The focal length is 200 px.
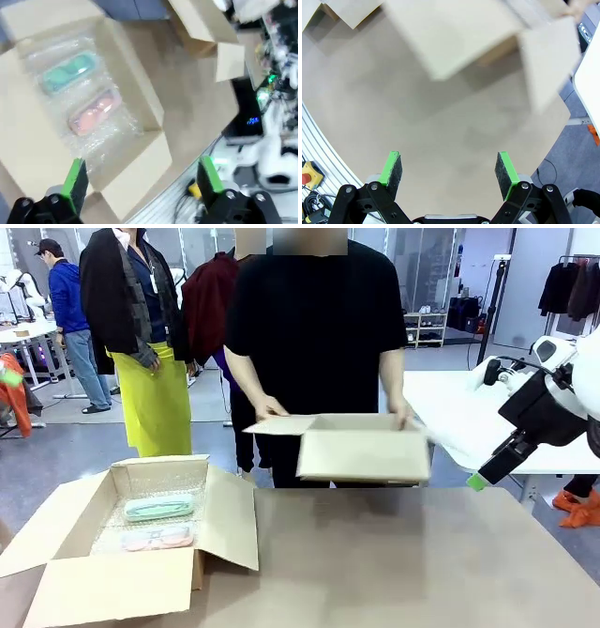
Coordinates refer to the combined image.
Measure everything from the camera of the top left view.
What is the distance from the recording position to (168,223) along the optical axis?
850 mm

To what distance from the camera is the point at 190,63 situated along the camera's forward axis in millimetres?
861

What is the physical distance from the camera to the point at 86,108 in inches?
20.33

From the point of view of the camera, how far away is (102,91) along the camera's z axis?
55.2 cm

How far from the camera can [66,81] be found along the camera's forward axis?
1.515 feet

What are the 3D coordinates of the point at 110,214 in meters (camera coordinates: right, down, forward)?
(-0.107, 0.298, 0.522)

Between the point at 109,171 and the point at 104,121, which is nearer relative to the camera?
the point at 109,171

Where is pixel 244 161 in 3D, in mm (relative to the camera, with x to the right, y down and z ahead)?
(540, 279, 1020)

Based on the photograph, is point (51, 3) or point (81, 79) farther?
point (81, 79)

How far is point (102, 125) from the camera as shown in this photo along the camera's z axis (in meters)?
0.55

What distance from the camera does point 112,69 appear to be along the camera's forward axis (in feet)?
1.78

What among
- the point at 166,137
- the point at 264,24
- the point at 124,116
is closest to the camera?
the point at 124,116

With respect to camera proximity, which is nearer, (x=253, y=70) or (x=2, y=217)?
(x=2, y=217)

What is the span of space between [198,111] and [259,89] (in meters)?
1.55

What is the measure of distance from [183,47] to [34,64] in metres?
0.60

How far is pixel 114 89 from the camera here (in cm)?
56.3

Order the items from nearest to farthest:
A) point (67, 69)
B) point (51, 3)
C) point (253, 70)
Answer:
point (51, 3) < point (67, 69) < point (253, 70)

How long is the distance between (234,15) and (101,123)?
2278 millimetres

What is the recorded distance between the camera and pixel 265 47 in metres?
2.55

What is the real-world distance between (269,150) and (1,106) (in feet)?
3.70

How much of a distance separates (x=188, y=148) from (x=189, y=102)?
188 millimetres

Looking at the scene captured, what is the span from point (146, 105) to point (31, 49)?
342 mm

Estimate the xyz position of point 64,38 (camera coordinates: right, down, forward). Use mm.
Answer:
(-229, -201, 488)
